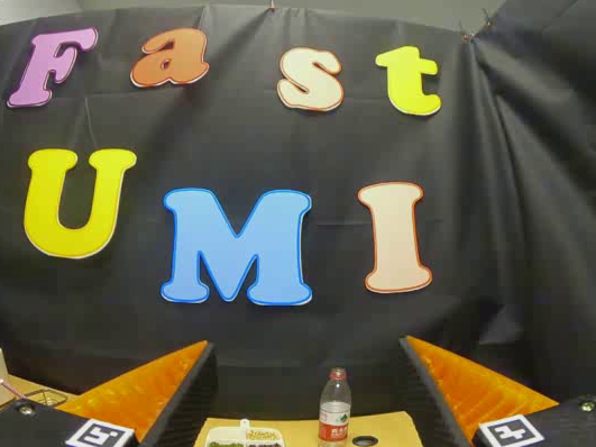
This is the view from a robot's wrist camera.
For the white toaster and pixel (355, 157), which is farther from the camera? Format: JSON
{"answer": null}
Where in the image do you see the bottle, and how far from the camera (in centimeters)? Format: JSON
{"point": [335, 409], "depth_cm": 62}
Need the camera-distance difference: pixel (102, 356) minus pixel (589, 173). I need it in centimeters. Round it. Format: JSON
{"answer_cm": 18}
